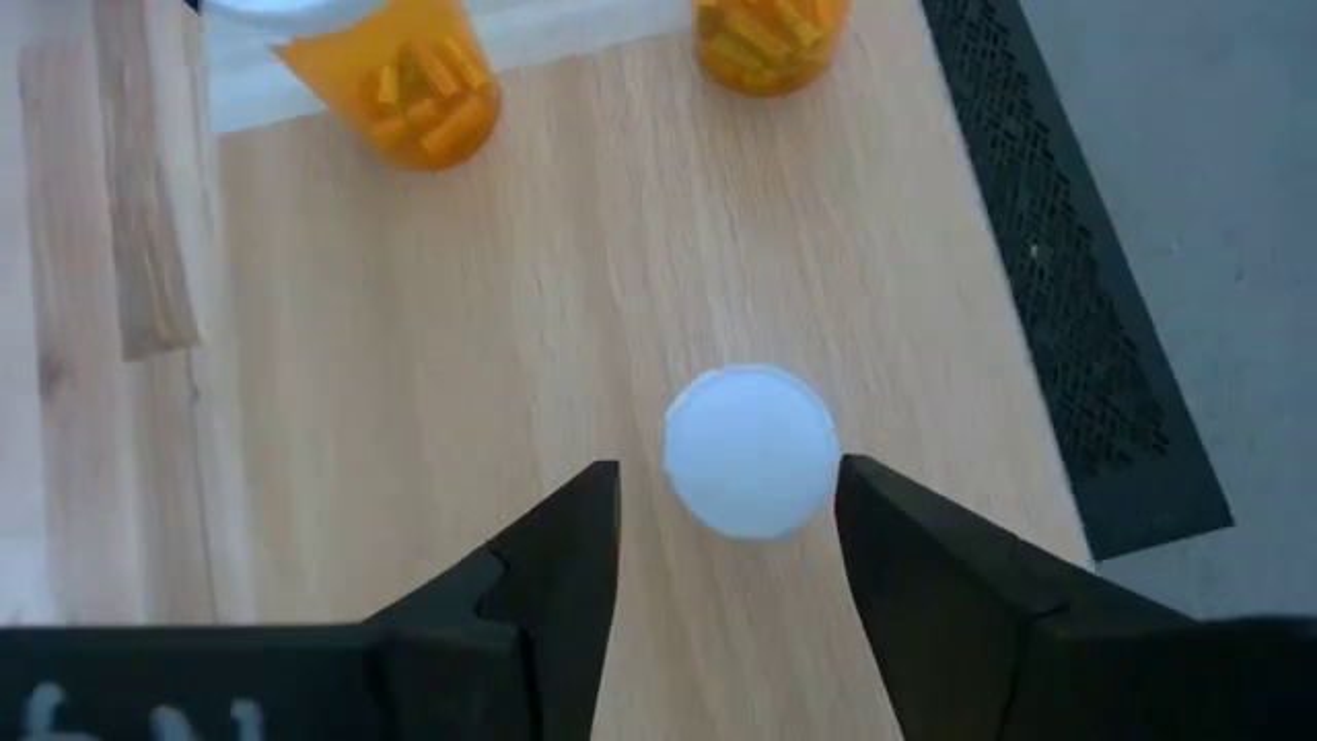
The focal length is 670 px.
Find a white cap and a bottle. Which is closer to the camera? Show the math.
White cap: at (752, 451), depth ≈ 9.7 cm
Bottle: at (766, 40), depth ≈ 16.0 cm
Compare the depths: 9.7 < 16.0
Closer: white cap
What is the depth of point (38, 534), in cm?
31.4
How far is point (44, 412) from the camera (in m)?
0.324
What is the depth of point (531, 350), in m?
0.165
